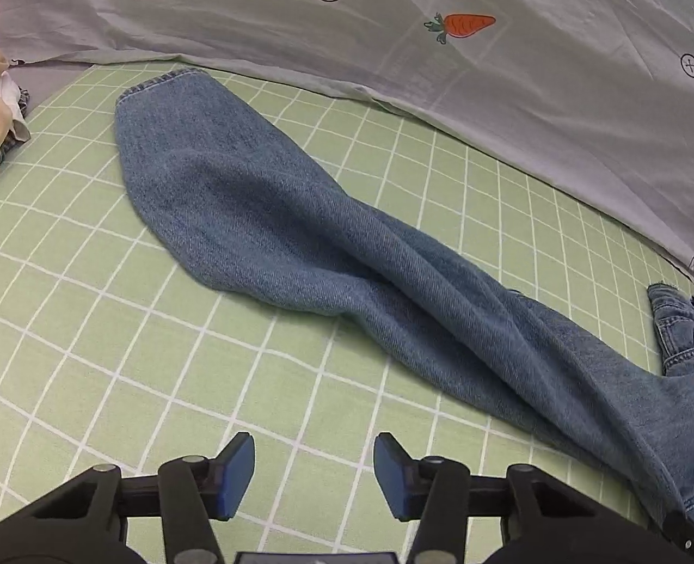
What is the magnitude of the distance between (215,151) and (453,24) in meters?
0.272

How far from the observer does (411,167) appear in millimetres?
369

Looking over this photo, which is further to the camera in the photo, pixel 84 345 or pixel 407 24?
pixel 407 24

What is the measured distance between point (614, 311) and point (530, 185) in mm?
164

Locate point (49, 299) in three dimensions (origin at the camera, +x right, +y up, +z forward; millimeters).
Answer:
(-194, -4, 216)

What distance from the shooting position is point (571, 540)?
5.4 cm

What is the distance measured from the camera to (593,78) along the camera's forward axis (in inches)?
13.56

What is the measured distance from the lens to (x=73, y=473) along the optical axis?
0.162m

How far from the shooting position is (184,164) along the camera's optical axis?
0.926 feet

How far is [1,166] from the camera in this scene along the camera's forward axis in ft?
0.900

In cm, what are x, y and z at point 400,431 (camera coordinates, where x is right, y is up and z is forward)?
(3.2, -8.6, 22.3)

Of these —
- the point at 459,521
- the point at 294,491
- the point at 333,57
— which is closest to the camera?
the point at 459,521

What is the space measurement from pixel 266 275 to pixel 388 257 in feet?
0.249

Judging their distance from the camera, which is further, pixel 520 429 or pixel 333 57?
pixel 333 57

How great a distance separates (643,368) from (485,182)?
0.236m

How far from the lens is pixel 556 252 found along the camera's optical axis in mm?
358

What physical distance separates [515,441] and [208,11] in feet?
1.654

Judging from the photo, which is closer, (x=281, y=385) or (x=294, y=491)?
(x=294, y=491)

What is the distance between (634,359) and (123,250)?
1.450 ft

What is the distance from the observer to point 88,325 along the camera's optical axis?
0.699 ft

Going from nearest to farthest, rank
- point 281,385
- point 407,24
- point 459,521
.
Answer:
point 459,521 → point 281,385 → point 407,24

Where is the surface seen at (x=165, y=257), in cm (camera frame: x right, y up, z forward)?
(-12.0, 1.9, 25.3)

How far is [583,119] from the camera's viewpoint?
0.389 m
